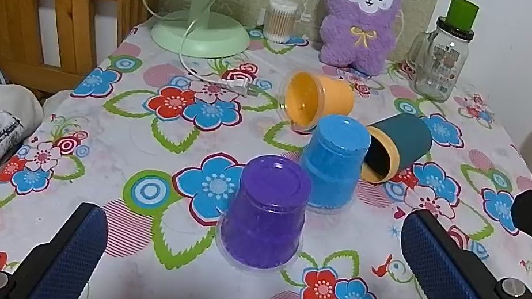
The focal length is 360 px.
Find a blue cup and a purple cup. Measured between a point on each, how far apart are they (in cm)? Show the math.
Blue cup: pixel (333, 164), depth ≈ 30.8 cm
Purple cup: pixel (265, 217), depth ≈ 24.2 cm
Offset across the image ≈ 6.8 cm
Depth offset = 30.8 − 24.2 = 6.6 cm
Total distance = √(offset across the image² + depth offset²) = √(6.8² + 6.6²) = 9.5 cm
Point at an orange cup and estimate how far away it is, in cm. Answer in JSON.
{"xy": [315, 99], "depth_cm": 43.1}
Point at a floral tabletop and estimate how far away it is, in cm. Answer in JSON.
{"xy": [156, 278], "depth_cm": 25.0}
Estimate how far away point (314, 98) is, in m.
0.434
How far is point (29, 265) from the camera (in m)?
0.070
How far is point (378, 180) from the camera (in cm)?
38.0
